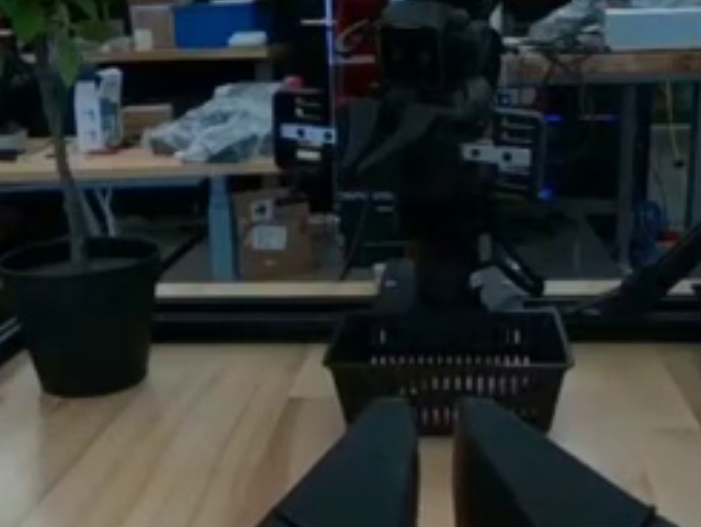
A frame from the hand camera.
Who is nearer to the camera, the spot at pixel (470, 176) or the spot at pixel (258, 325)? the spot at pixel (470, 176)
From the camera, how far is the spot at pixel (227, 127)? about 250.1 cm
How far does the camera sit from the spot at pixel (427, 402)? about 58.5 cm
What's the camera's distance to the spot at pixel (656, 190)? about 345.5 cm
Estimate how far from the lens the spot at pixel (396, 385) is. about 58.2 cm
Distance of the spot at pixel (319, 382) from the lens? about 70.0 cm
